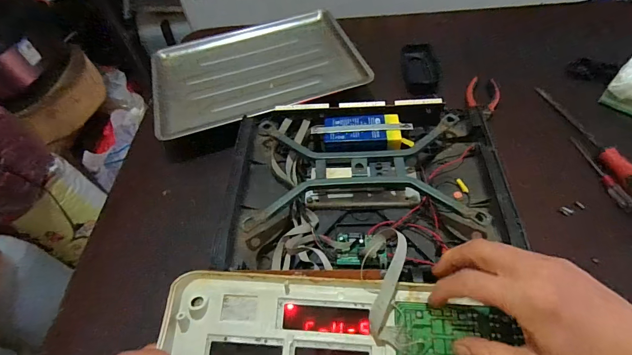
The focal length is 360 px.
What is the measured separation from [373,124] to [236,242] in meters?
0.227

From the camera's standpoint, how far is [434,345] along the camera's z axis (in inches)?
12.07

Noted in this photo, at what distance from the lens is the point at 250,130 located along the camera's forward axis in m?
0.497

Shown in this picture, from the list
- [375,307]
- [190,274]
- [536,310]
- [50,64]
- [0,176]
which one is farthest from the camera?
[50,64]

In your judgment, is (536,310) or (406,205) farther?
(406,205)

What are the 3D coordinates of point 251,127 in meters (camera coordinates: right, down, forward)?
(-0.089, -0.070, 0.499)

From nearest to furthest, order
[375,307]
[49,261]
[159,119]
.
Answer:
[375,307], [159,119], [49,261]

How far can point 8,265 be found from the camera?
0.915m

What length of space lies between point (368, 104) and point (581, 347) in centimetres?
36.4

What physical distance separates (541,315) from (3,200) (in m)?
1.134

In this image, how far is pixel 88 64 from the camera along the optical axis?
128.1cm

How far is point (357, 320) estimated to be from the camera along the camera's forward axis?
0.341 metres

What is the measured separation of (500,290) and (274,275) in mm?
192

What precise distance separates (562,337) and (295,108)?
0.399m

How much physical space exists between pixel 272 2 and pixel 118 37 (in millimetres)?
1088

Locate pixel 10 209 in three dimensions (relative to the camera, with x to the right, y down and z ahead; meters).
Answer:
(-0.766, 0.079, 0.926)

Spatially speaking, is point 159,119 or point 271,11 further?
point 271,11

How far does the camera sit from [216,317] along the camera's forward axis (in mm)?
339

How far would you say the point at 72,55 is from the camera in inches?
48.67

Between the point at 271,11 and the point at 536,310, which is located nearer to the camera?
the point at 536,310

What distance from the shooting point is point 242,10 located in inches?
45.68

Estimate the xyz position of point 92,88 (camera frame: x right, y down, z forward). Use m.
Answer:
(-0.765, -0.307, 1.246)

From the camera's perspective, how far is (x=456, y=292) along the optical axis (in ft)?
0.912
